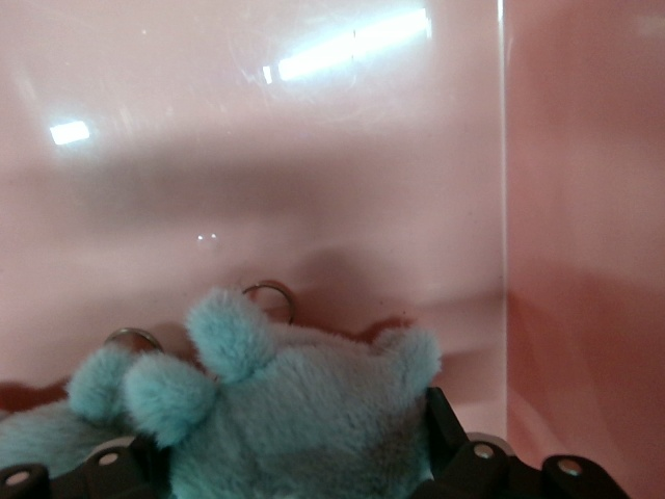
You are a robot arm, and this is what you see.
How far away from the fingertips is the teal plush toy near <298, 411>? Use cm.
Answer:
roughly 4.7cm
